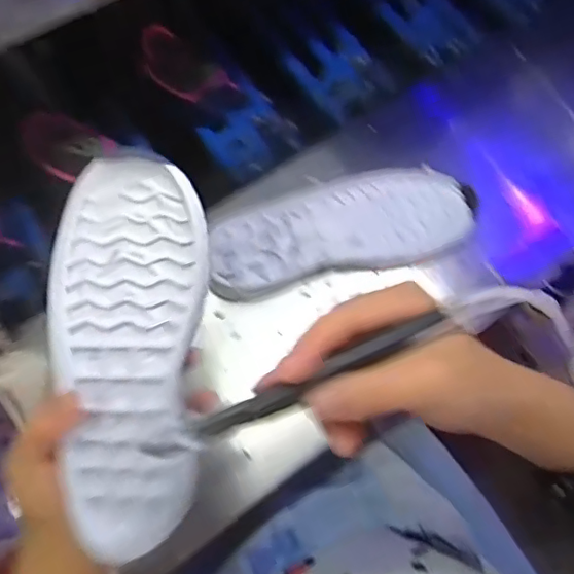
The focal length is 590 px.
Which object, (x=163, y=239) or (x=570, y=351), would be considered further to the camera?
(x=570, y=351)

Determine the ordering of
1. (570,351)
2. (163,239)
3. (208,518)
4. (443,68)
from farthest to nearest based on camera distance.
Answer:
(443,68) > (208,518) > (570,351) > (163,239)

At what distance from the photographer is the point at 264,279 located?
548 millimetres

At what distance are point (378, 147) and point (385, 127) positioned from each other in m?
0.037

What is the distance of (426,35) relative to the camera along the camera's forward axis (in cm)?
71.8

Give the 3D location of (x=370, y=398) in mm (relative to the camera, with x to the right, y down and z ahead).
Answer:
(39, 51, 278)

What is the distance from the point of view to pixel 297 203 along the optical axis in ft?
1.900

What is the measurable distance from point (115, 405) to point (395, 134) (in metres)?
0.448

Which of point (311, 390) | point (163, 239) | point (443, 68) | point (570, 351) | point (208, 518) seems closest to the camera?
point (311, 390)

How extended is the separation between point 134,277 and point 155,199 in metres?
0.045

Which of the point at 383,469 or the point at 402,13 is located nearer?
the point at 383,469

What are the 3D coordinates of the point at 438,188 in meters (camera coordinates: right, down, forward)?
(0.152, -0.099, 0.584)

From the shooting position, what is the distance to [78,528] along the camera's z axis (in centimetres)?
33.8

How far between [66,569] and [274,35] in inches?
23.12

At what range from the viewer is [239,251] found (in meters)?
0.552

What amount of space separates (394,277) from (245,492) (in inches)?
10.62

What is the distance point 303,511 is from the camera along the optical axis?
0.577 metres

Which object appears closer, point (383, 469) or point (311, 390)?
point (311, 390)

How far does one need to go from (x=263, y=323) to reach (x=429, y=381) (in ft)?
0.921

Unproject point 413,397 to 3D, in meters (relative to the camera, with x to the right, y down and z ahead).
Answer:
(0.060, 0.051, 0.283)

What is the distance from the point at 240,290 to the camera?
1.781 feet

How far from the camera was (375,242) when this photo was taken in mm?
560

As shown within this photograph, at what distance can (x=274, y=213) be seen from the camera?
57.2 cm
